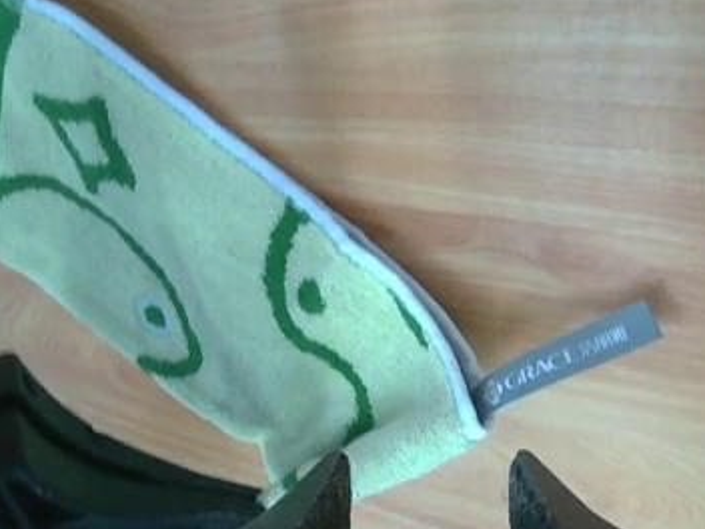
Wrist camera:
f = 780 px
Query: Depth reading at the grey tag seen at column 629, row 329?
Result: ~22.3 cm.
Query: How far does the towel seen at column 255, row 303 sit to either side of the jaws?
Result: 6.5 cm to the left.
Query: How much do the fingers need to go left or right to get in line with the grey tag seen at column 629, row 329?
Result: 5.7 cm to the right.
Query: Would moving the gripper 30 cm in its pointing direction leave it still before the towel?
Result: No.
